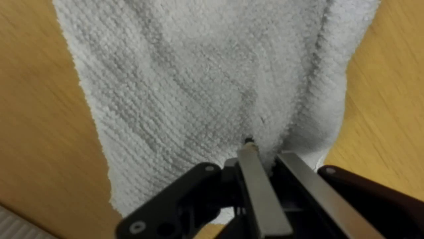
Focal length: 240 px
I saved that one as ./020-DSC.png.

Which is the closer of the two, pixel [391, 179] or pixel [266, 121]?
pixel [266, 121]
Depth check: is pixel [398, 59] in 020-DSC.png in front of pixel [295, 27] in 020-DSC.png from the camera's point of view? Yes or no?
no
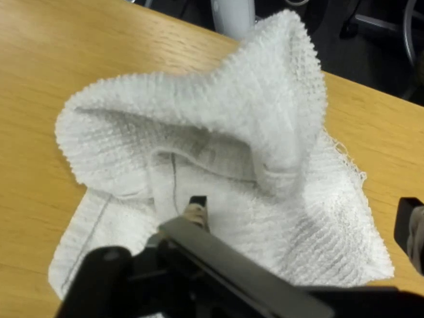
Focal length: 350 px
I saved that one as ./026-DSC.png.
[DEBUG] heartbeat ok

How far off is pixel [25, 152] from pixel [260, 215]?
~15 cm
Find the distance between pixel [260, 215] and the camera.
~20 cm
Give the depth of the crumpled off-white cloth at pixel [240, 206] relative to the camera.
~21 cm
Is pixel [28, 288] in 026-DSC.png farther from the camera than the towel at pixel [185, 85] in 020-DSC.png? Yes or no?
yes
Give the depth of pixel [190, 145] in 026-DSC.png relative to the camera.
~21 cm
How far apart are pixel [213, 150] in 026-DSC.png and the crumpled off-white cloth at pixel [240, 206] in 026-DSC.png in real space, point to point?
~4 cm
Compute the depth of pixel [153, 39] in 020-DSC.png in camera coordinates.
~14 cm
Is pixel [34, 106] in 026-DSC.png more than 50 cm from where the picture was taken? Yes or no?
no
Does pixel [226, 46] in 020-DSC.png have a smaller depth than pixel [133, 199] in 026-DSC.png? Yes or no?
yes
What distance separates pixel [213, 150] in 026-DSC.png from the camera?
~21 cm
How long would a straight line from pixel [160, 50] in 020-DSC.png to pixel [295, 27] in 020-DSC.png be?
~8 cm
